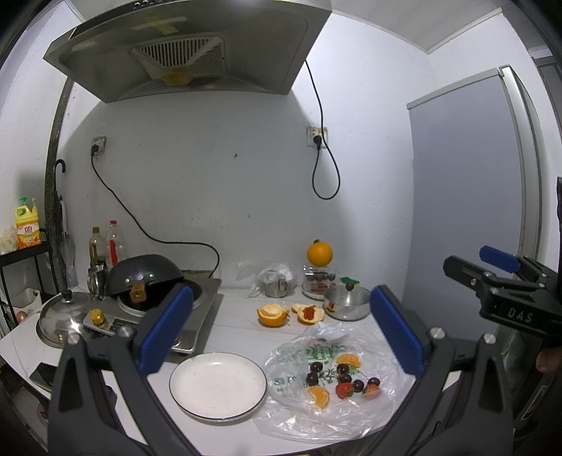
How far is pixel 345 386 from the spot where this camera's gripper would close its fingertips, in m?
0.339

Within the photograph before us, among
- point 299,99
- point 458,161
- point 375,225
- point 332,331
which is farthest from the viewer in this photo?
point 375,225

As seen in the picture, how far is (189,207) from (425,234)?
0.912 metres

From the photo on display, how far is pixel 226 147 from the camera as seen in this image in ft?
2.599

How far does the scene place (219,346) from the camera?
467mm

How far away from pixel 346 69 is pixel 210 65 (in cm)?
67.2

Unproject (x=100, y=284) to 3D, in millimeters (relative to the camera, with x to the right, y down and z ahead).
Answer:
(-664, 217, 570)

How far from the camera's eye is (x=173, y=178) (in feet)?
2.518

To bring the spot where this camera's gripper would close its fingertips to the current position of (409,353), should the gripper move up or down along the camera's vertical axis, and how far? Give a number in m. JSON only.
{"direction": "down", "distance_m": 0.018}

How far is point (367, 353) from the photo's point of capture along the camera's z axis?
0.415 metres

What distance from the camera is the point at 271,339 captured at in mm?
512

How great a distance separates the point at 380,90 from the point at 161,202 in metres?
1.197

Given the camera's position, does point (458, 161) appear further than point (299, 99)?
No

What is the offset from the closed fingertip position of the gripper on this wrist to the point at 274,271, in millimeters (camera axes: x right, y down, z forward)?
(-15, 128, 630)

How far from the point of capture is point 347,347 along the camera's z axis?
1.458 feet

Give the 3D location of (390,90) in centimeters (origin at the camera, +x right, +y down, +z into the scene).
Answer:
(60.9, -74.5, 88.8)

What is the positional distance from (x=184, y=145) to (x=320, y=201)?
23.87 inches

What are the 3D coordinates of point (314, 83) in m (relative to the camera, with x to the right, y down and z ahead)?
(0.163, -0.660, 0.821)

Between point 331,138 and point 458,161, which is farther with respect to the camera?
point 331,138

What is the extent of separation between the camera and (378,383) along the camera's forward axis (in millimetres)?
303

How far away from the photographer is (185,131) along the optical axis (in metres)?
0.755

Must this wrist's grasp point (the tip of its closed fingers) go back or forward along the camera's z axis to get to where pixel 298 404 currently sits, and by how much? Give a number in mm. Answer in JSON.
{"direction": "forward", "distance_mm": 156}

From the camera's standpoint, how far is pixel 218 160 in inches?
31.22

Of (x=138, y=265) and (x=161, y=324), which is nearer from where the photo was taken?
(x=161, y=324)

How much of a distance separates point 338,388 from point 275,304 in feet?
1.150

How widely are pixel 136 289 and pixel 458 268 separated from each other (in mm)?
469

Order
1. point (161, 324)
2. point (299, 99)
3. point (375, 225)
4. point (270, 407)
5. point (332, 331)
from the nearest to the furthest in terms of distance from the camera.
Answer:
point (161, 324) → point (270, 407) → point (332, 331) → point (299, 99) → point (375, 225)
